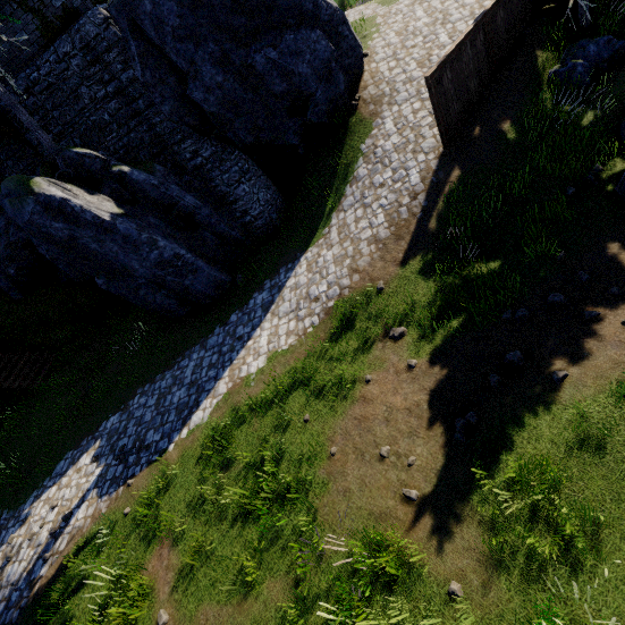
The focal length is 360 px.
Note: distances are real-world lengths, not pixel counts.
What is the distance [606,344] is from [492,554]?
3.79m

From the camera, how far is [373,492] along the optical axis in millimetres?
6366

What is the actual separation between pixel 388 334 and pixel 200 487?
17.7 feet

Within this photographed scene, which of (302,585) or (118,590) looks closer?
(302,585)

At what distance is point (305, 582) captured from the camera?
5.94 meters

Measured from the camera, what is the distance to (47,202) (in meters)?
10.3

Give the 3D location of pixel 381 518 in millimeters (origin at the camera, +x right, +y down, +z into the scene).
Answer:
(1170, 3476, 6033)

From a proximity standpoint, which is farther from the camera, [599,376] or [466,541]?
[599,376]

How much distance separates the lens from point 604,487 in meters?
4.76

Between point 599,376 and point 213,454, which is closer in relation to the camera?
point 599,376

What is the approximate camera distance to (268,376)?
9549 mm

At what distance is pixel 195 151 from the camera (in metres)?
12.9

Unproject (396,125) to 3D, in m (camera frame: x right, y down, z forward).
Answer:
(2.69, -5.96, 11.64)

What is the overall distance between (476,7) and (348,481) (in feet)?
52.1

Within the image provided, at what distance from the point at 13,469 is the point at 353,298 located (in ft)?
42.8

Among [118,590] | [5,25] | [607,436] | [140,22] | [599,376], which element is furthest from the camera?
[5,25]

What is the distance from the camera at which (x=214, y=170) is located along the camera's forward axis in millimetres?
13251

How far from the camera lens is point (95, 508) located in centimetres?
954

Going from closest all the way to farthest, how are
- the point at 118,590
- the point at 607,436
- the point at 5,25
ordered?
the point at 607,436 < the point at 118,590 < the point at 5,25

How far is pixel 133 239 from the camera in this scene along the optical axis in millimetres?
11221

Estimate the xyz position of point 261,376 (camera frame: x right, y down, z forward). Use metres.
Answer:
(-1.35, 1.70, 9.68)

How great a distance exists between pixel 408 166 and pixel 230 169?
6470 mm

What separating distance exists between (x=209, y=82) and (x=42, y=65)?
6.17m
